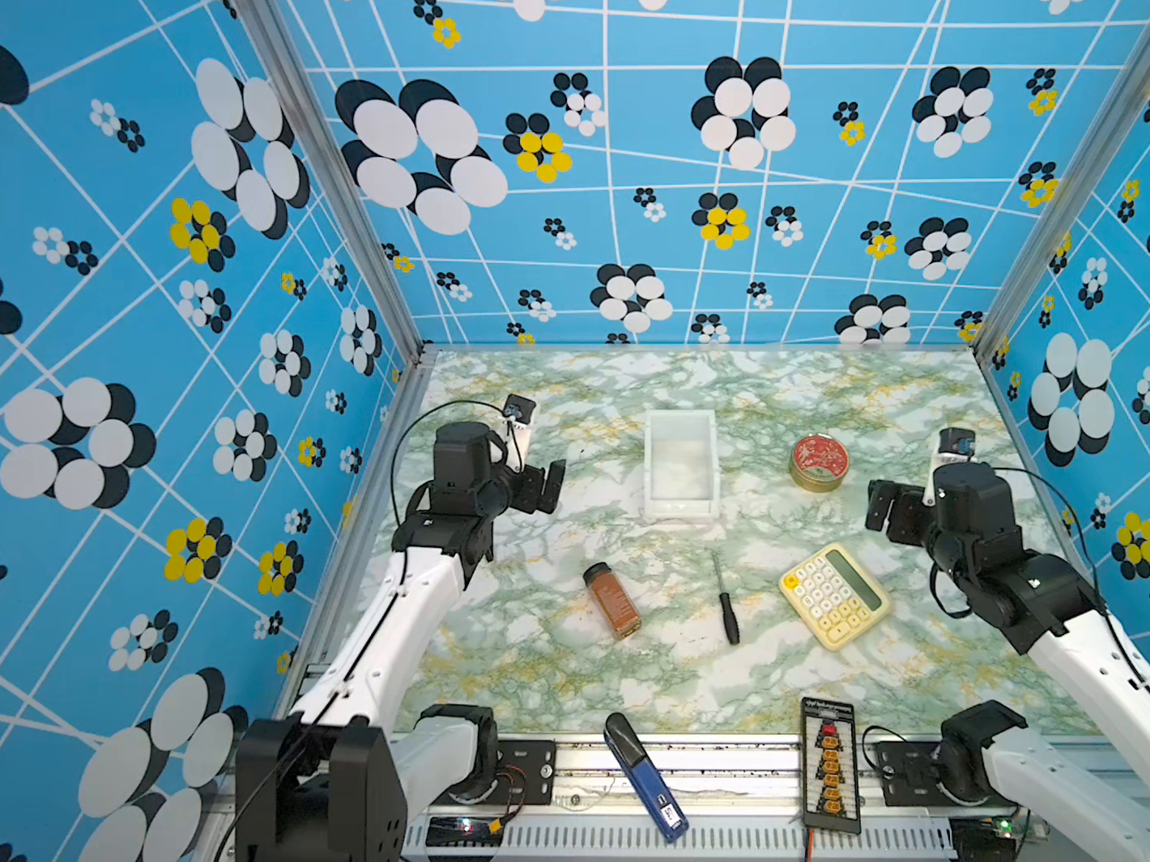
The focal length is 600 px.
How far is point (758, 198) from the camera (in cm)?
101.6
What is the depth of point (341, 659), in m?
0.461
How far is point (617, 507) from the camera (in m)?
0.996
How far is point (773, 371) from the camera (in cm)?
119.1
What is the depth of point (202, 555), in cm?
71.5
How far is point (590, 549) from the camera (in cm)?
95.2
